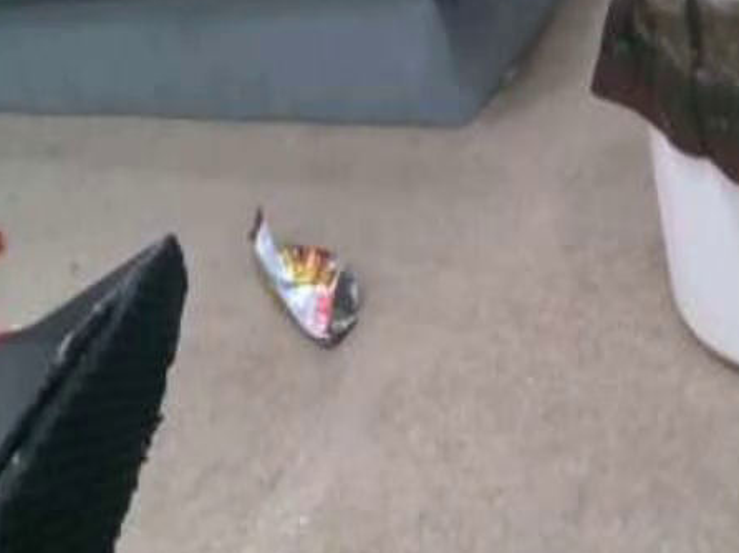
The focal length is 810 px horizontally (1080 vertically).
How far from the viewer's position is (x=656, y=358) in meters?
0.646

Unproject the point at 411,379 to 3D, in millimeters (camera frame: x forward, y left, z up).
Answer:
(714, -38, -67)

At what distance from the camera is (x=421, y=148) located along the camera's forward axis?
103.4cm

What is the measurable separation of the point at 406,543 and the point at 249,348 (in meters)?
0.281

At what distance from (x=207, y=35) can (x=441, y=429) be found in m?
0.737

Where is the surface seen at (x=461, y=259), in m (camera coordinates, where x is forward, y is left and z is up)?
(0.826, -0.095, 0.013)

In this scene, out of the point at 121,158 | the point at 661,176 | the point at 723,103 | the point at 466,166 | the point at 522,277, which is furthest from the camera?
the point at 121,158

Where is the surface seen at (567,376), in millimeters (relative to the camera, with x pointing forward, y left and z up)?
(659, -163, -62)

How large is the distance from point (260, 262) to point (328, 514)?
0.324 meters

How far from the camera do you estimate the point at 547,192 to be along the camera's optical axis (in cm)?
88.1

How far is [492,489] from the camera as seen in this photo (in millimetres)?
602

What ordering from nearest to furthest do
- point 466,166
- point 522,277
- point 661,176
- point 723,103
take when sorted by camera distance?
point 723,103 < point 661,176 < point 522,277 < point 466,166

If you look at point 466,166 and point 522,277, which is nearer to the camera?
point 522,277

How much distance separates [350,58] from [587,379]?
573 mm

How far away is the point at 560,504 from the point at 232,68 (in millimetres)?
820

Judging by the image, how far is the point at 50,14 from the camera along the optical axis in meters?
1.408

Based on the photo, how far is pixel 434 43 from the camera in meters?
1.017

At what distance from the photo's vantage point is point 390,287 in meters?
0.819

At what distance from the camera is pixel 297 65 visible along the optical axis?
3.804 feet

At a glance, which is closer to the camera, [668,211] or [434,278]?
[668,211]

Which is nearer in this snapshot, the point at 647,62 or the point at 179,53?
the point at 647,62

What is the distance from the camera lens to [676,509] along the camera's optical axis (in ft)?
1.789

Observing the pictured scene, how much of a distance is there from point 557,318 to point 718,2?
27.4cm
